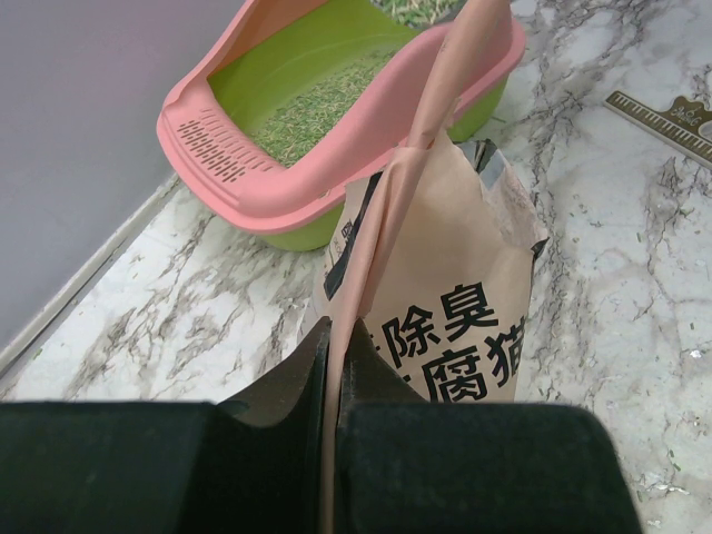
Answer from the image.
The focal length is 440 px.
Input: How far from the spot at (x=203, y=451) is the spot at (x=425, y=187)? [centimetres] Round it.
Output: Roughly 14 cm in a straight line.
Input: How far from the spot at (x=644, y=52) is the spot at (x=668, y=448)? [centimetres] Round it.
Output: Roughly 44 cm in a straight line.
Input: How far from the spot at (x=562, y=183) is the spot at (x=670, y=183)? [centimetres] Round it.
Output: Roughly 9 cm in a straight line.
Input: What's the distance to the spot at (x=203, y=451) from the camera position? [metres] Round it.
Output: I'd say 0.03 m.
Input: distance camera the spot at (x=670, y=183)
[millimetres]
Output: Looks like 400 mm.
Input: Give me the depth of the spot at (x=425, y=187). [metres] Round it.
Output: The depth is 0.16 m.
